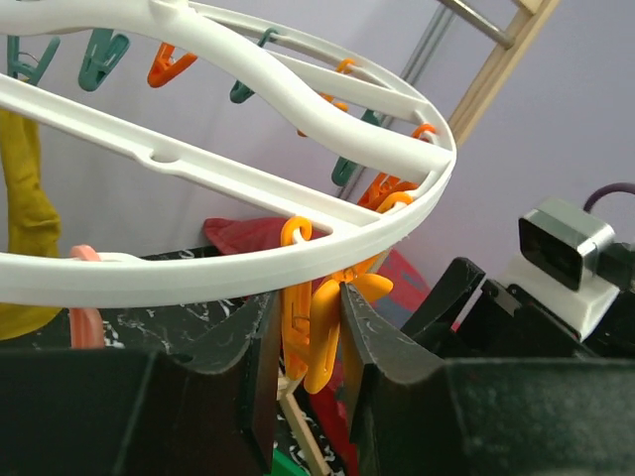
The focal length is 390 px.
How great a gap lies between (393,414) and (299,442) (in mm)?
578

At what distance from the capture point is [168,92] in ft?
1.771

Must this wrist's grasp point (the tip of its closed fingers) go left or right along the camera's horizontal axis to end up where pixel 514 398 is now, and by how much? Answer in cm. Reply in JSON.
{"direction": "right", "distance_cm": 1.8}

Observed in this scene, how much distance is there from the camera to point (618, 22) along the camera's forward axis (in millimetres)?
627

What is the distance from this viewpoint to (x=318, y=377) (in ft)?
0.511

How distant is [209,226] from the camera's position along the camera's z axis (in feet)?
2.545

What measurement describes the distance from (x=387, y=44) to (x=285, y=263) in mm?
783

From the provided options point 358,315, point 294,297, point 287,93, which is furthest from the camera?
point 287,93

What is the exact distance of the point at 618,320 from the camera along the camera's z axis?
0.247 metres

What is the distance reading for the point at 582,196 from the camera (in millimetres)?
690

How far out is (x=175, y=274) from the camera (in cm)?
11.1

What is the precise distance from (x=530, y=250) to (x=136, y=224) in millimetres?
618

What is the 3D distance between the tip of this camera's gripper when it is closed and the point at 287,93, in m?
0.096

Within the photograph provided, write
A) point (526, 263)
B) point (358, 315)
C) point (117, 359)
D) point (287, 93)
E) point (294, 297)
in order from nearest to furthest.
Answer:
point (117, 359) < point (358, 315) < point (294, 297) < point (287, 93) < point (526, 263)

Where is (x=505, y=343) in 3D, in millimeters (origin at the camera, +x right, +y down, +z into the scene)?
(111, 61, 229)

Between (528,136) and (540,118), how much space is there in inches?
1.44

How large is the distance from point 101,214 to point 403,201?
1.942 ft

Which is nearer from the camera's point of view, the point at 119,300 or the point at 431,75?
the point at 119,300

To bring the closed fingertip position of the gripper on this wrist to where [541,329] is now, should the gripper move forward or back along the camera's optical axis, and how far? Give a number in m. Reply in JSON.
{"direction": "forward", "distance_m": 0.067}

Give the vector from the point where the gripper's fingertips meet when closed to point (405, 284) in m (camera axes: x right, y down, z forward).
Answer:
(0.162, 0.060, 0.570)

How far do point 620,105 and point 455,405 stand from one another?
0.819m

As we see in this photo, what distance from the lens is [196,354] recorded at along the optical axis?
7.6cm

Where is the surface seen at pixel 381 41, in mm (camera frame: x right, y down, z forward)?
(123, -394, 755)

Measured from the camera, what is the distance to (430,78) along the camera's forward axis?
856mm

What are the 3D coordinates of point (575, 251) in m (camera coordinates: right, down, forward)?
(0.133, 0.005, 0.198)

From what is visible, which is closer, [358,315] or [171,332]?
[358,315]

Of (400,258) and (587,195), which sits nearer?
(587,195)
